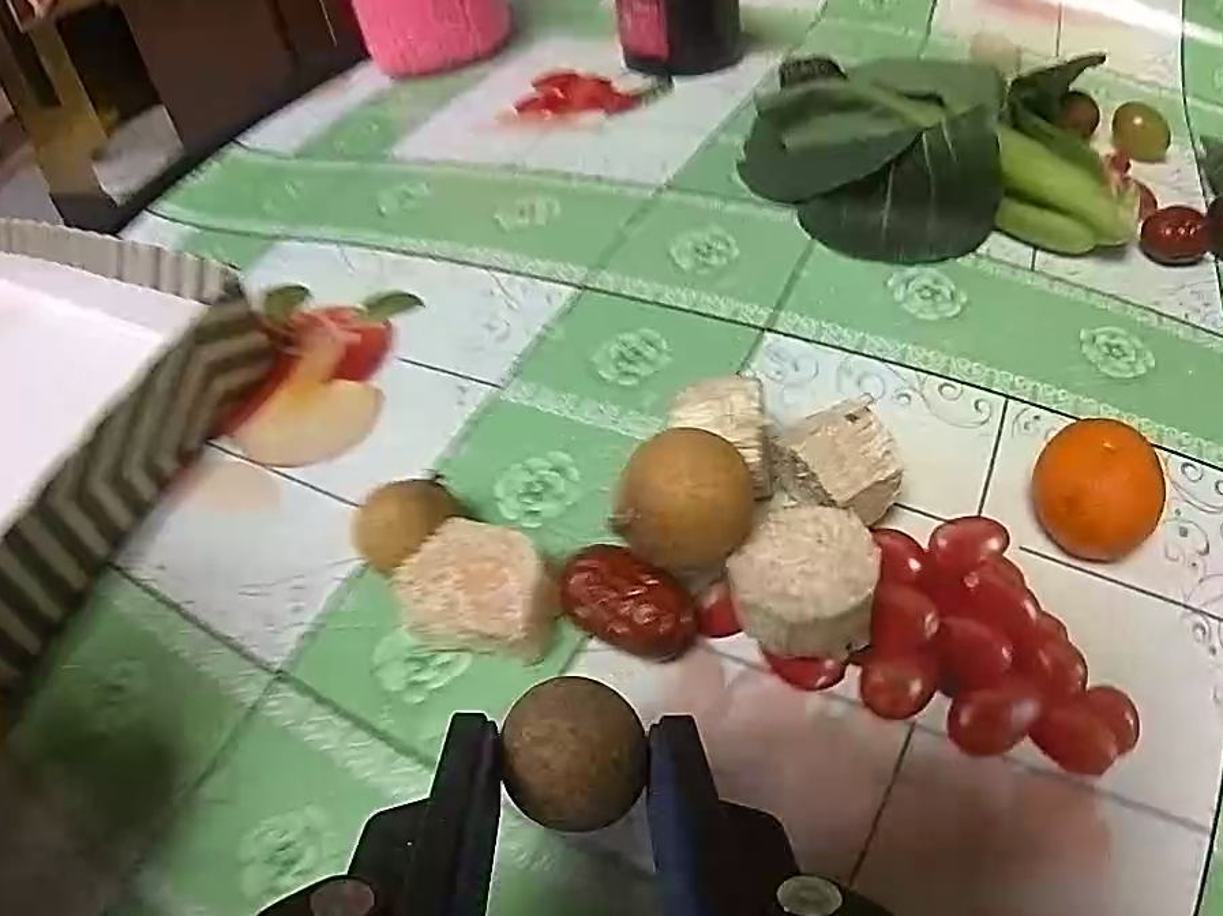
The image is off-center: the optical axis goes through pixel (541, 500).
1. Measured from the camera, what are the coordinates of the wrinkled red date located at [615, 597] along x right, y down, z forward? Please use inches.
(0.4, 0.6, 6.3)
